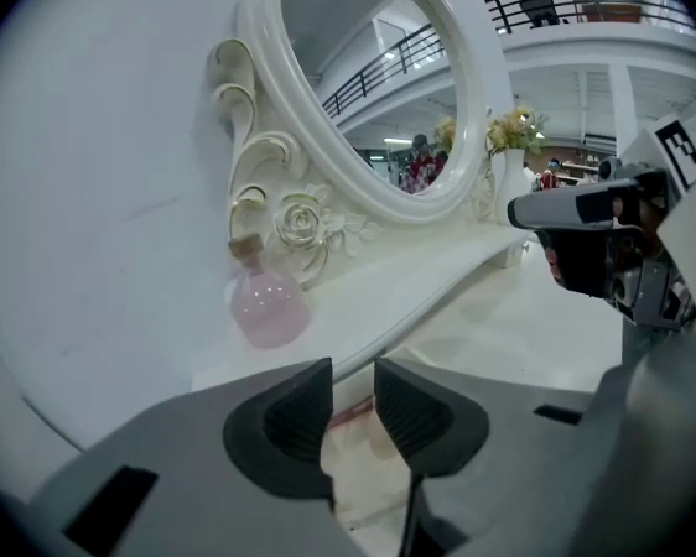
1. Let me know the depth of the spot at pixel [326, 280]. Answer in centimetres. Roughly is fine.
Maybe 27 centimetres.
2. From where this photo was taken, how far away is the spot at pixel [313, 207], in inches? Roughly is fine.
The depth is 8 inches.
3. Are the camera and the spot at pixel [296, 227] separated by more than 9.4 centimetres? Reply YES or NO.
YES.
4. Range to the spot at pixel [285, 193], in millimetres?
Roughly 198 millimetres.
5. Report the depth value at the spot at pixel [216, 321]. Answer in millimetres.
The depth is 239 millimetres.
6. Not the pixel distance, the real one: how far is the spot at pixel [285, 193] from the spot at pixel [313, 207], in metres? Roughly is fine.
Roughly 0.04 metres.
